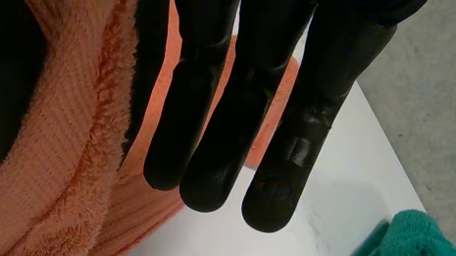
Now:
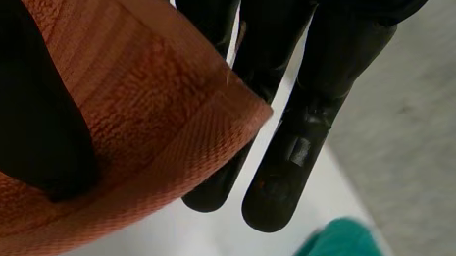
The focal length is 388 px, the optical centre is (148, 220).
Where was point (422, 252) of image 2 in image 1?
out of view
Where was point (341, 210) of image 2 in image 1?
[404, 204]
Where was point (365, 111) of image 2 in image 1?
[433, 113]
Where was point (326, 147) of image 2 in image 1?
[390, 145]
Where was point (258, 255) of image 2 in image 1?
[340, 236]
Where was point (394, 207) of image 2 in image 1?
[454, 204]
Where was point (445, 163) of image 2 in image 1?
out of view
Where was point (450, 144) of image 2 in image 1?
out of view
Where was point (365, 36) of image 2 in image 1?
on the gripper
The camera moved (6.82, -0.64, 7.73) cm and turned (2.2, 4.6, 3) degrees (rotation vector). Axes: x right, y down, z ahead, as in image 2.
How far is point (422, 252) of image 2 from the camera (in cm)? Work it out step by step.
In image 1: out of view, so can't triangulate
Estimated depth: about 55.7 cm
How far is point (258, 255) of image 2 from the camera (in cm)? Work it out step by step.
In image 1: (340, 236)
Lens distortion: small
Without the rotation = (340, 236) rotated by (-2.2, -4.6, -3) degrees = (304, 241)
Disparity in x = 304 - 258 = 46 px
Pixels from centre = 304 - 148 = 156 px
Depth = (focal length * move right - pixels from centre * move ahead) / disparity = (388 * 6.82 - 156 * 7.73) / 46 = (2646.16 - 1205.88) / 46 = 1440.28 / 46 = 31.3 cm
